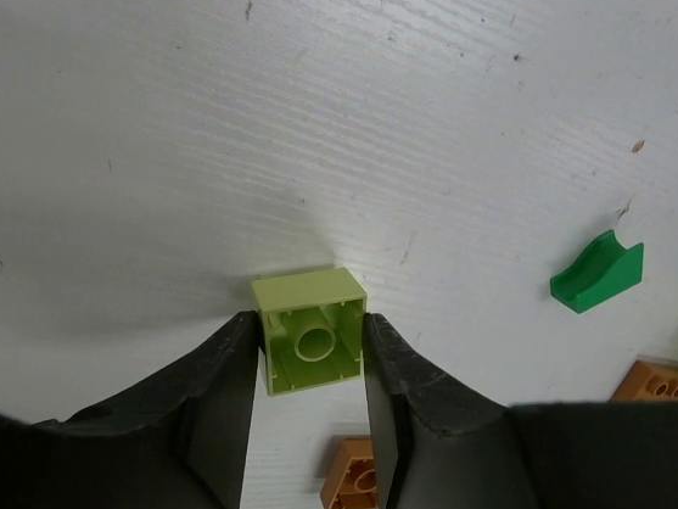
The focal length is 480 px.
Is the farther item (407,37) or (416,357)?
(407,37)

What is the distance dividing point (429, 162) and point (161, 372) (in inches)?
4.12

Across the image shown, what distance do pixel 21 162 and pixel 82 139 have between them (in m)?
0.016

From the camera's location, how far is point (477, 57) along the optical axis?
14.8 cm

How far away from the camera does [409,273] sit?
17.2 centimetres

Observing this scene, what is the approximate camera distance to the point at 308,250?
15.4cm

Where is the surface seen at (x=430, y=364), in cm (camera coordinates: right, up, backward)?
(1.9, -2.3, -9.9)

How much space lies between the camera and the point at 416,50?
0.460 feet

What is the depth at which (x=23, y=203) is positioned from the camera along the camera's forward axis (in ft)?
0.394

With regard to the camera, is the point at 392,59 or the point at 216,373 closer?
the point at 216,373

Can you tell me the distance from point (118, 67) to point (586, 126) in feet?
0.502

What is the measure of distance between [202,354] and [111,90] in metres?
0.069

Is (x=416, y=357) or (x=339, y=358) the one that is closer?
(x=416, y=357)

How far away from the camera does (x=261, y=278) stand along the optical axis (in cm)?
15.3

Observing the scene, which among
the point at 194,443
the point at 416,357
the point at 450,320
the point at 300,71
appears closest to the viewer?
the point at 194,443

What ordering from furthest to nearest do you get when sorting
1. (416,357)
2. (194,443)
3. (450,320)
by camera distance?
(450,320)
(416,357)
(194,443)

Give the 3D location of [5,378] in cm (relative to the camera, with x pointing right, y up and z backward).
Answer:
(-9.9, -3.7, -13.6)

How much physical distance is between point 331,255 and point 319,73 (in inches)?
2.21

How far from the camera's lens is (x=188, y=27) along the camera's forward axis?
0.117m

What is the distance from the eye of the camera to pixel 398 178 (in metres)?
0.155

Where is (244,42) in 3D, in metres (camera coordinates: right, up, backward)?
(-0.024, 0.055, -0.123)

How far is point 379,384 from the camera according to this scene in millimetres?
97

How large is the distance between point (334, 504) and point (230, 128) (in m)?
0.155
